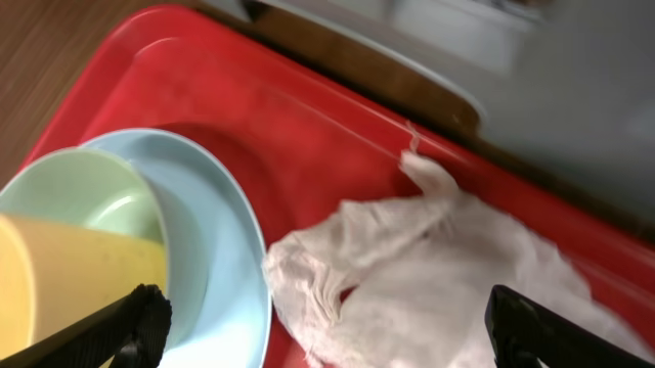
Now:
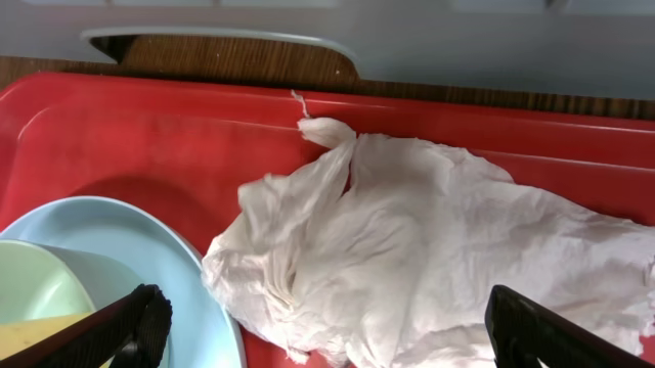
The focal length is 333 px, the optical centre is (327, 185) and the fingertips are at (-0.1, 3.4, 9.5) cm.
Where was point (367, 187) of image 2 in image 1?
[444, 243]
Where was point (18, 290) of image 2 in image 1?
[94, 195]
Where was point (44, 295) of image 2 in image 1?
[109, 206]
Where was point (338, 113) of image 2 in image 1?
[444, 161]
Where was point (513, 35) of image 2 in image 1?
out of view
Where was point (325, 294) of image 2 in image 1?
[367, 324]
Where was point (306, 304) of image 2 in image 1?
[346, 324]
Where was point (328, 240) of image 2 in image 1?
[392, 279]
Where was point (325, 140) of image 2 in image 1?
[422, 182]
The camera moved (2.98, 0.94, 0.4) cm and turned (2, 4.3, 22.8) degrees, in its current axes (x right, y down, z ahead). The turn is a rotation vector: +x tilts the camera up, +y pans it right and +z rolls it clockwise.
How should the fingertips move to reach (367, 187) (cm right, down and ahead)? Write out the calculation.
In image 1: (444, 243)
Lens distortion: small
Corrected for the turn = (444, 243) rotated by (-2, -4.3, -22.8) degrees = (433, 209)
Disparity in x = 433 - 367 = 66 px
Pixels from centre = 433 - 327 = 106 px
Depth = (focal length * move right - pixels from centre * move ahead) / disparity = (333 * 2.98 - 106 * 0.4) / 66 = (992.34 - 42.4) / 66 = 949.94 / 66 = 14.4 cm
Right of the camera = (x - centre x) * depth / focal length = (367 - 327) * 14.4 / 333 = 1.7 cm
Down from the camera = (y - centre y) * depth / focal length = (187 - 185) * 14.4 / 333 = 0.1 cm
From the fingertips = (right, down, depth) - fingertips = (1.7, 0.1, 14.4) - (-0.1, 3.4, 9.5) = (1.8, -3.3, 4.9) cm
If I closed now, would that point be between the fingertips? no
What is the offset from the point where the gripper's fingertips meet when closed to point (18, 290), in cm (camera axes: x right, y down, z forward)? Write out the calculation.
In image 1: (94, 195)
Lens distortion: small
Corrected for the turn = (94, 195) rotated by (-2, -4.3, -22.8) degrees = (80, 308)
Disparity in x = 80 - 18 = 62 px
Pixels from centre = 80 - 327 = -247 px
Depth = (focal length * move right - pixels from centre * move ahead) / disparity = (333 * 2.98 - (-247) * 0.4) / 62 = (992.34 - (-98.8)) / 62 = 1091.14 / 62 = 17.6 cm
Right of the camera: about -16.5 cm
Down from the camera: about 5.7 cm
From the fingertips = (right, down, depth) - fingertips = (-16.5, 5.7, 17.6) - (-0.1, 3.4, 9.5) = (-16.4, 2.3, 8.1) cm
If I closed now, would that point be between the fingertips? no
